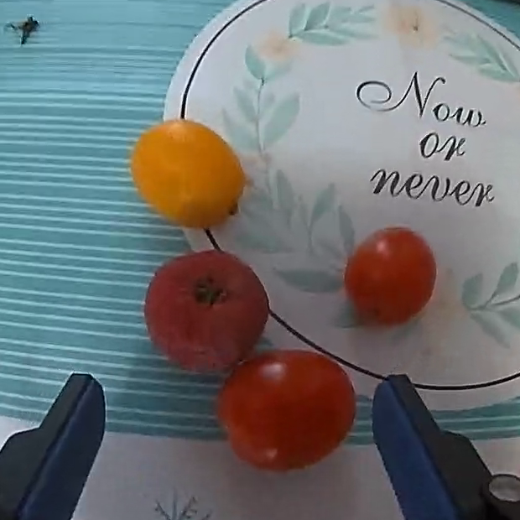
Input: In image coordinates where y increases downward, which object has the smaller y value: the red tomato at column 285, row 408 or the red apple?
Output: the red apple
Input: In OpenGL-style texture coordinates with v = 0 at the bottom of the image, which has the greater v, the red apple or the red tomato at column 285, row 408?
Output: the red apple
